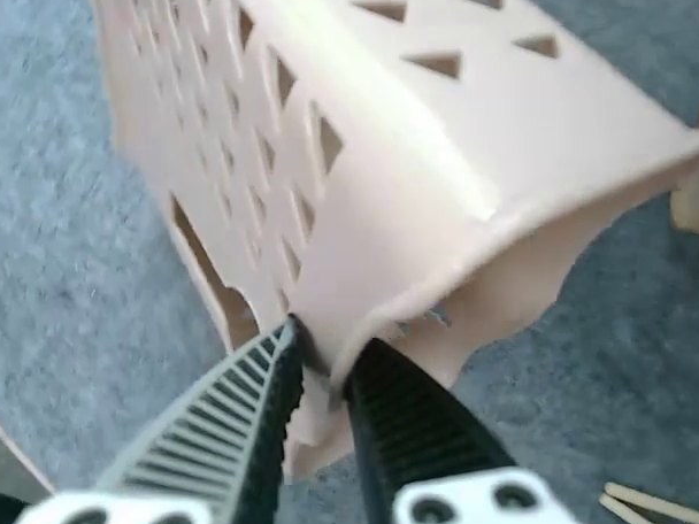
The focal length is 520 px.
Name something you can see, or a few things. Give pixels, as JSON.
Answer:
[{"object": "pale pink basket", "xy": [446, 139]}]

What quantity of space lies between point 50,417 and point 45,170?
0.124 metres

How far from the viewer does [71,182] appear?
0.251 m

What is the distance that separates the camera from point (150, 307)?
0.820 feet

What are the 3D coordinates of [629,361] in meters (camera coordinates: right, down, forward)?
(0.123, 0.044, 0.232)

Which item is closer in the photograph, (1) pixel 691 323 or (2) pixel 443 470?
(2) pixel 443 470

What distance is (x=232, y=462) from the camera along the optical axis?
3.37 inches

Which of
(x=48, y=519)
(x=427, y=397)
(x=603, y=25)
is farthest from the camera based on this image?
(x=603, y=25)

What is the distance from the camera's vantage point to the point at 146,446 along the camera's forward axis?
0.087 meters

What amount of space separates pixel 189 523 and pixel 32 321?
23.3 cm

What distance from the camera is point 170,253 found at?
0.809 feet

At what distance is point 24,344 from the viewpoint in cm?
26.2

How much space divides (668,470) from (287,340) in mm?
207

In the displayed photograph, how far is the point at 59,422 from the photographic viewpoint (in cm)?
26.4

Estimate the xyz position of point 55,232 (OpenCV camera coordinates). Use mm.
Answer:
(-143, -14, 254)

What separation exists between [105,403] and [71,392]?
0.72 inches

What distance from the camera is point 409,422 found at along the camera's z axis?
0.093 meters

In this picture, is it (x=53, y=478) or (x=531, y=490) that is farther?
(x=53, y=478)
